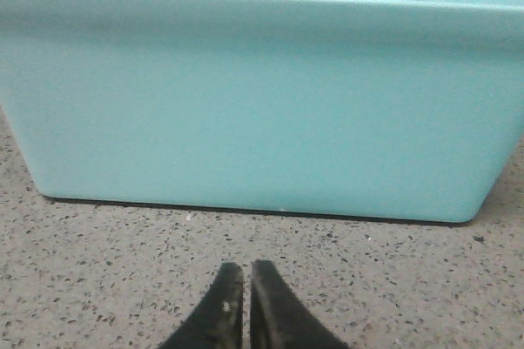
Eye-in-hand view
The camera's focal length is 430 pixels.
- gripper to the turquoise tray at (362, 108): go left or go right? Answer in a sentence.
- To grasp the turquoise tray at (362, 108), the jaws have to slide right.
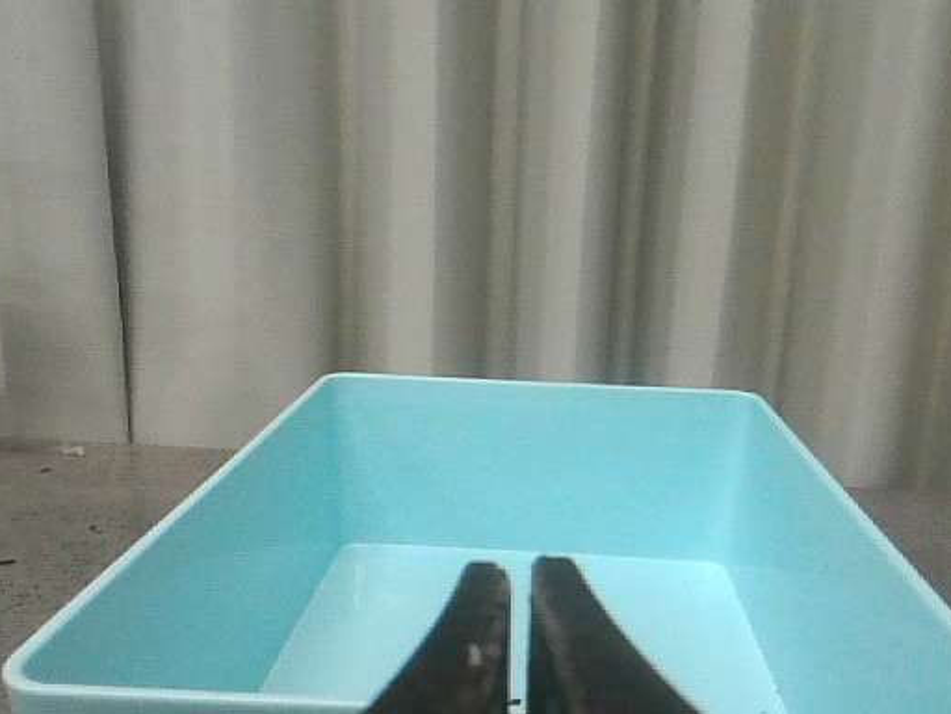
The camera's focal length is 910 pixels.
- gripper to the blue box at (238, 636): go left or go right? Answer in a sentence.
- To grasp the blue box at (238, 636), the jaws have to slide left.
